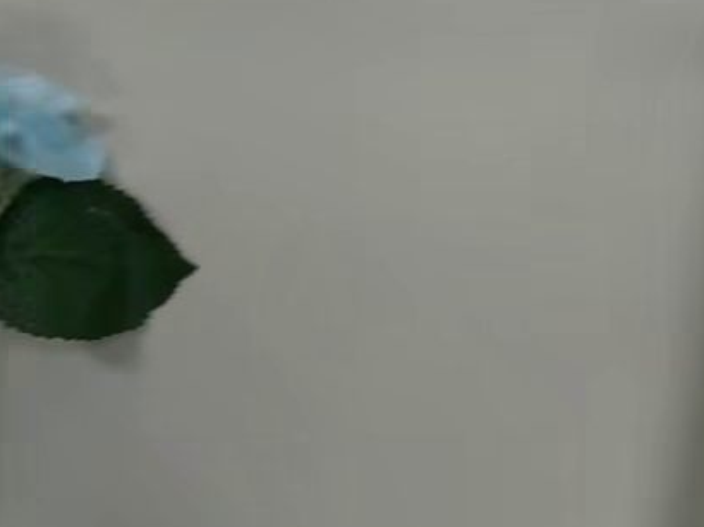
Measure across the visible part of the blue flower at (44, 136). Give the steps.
True size ≈ 4.8 cm
Opposite edges: (44, 79), (44, 175)
Size in pixels = 175 - 79 = 96 px
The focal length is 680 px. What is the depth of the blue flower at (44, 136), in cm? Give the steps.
Depth = focal length * true size / size in pixels = 680 * 4.8 / 96 = 34.0 cm
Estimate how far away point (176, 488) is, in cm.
36.3
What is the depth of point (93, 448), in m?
0.372
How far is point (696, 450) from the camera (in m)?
0.300
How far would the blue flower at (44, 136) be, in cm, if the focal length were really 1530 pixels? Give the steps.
Depth = focal length * true size / size in pixels = 1530 * 4.8 / 96 = 76.5 cm
